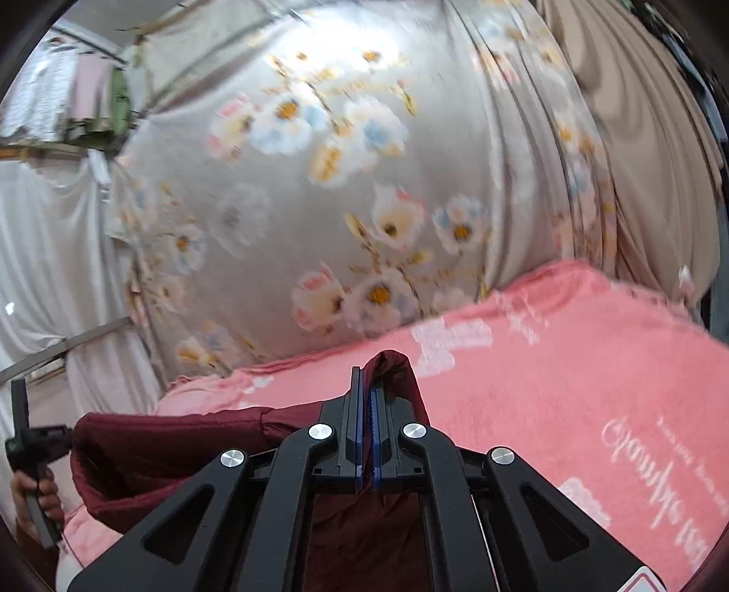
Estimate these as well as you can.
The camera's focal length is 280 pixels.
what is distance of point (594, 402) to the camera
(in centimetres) 31.4cm
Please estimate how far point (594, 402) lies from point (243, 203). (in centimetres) 90.1cm
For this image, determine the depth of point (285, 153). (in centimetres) 65.1cm
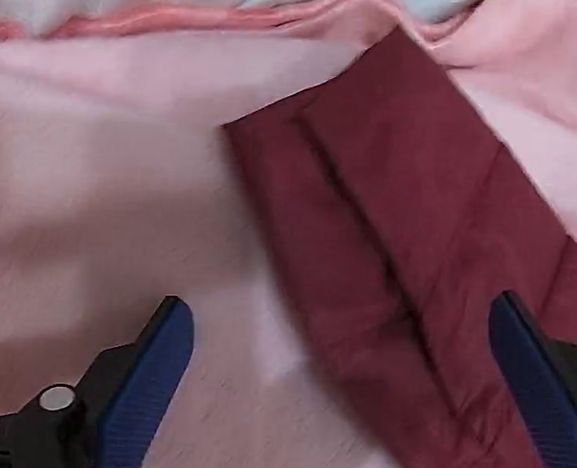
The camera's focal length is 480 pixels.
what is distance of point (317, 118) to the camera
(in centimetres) 14.5cm
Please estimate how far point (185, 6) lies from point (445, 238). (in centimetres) 12.2cm
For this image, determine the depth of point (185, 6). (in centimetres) 15.9cm
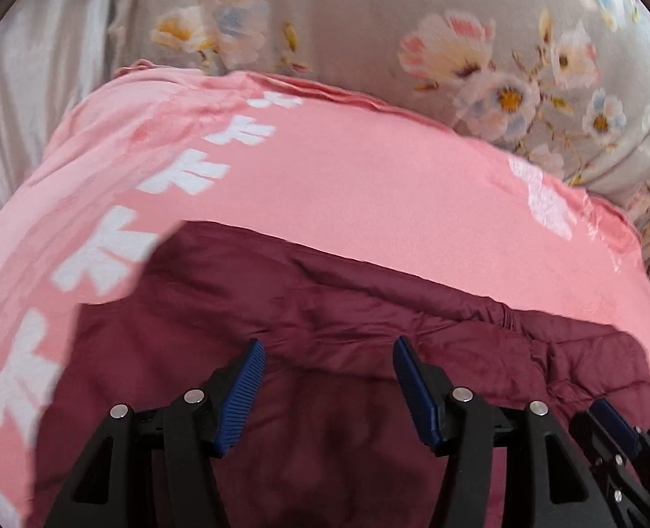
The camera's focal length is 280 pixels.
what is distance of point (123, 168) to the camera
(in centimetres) 30.1cm
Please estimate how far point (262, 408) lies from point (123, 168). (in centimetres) 38.5cm
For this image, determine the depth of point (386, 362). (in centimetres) 12.7cm
